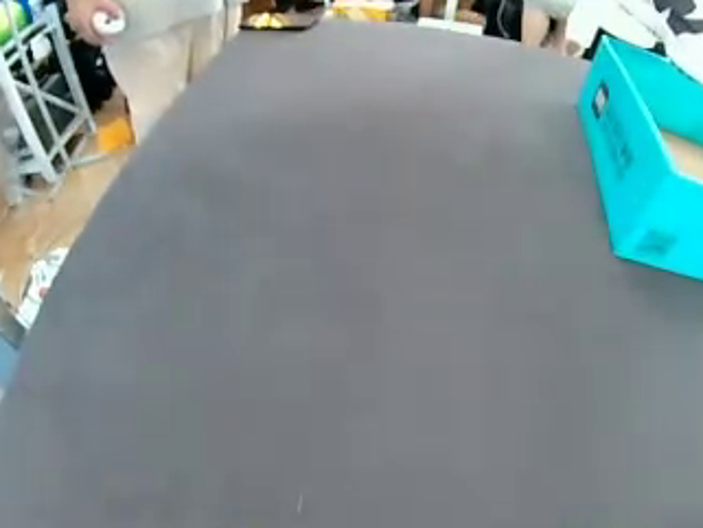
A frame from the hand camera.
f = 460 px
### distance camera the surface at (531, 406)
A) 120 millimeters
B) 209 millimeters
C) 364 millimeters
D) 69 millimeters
C) 364 millimeters

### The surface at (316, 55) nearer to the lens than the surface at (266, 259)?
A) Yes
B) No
B) No

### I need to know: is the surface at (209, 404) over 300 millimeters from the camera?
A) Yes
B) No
A) Yes

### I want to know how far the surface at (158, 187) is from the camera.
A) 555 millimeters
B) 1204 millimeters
A) 555 millimeters

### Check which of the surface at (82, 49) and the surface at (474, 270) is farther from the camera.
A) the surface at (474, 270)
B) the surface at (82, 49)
B) the surface at (82, 49)

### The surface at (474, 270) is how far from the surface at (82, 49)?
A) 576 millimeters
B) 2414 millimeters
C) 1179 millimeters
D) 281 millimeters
B) 2414 millimeters

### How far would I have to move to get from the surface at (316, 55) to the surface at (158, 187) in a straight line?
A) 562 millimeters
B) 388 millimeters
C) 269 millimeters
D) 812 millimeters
B) 388 millimeters

